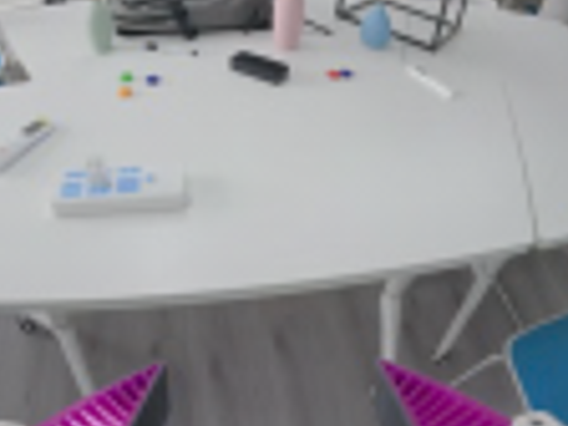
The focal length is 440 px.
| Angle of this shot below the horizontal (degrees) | 45 |
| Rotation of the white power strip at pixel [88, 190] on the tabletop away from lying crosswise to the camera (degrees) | 8 |
